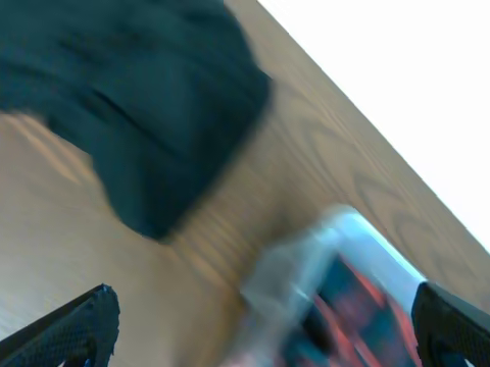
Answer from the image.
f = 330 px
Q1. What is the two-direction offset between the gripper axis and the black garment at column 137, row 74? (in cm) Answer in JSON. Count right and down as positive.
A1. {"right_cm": -11.1, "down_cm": -2.9}

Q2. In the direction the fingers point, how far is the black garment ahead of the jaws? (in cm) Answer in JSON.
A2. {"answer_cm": 24.3}

